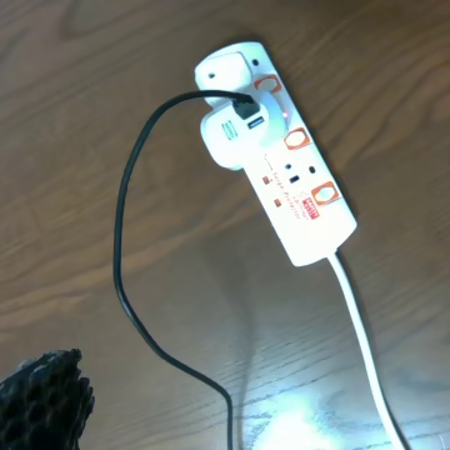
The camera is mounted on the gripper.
What's the distance from the claw tips to the white adapter at (229, 135)? Reply in plain English. Straight-line range from the fingertips to the white adapter at (229, 135): 25.5cm.
How far does the TCP still need to travel forward to reach the level of the strip at (281, 169)? Reply in plain English. The approach-axis offset between the TCP and the strip at (281, 169) is 26.6cm.
Estimate the left/right move needed to align the gripper with the strip at (281, 169). Reply in plain English. The TCP must translate sideways to align with the strip at (281, 169), by 1.3cm to the right.
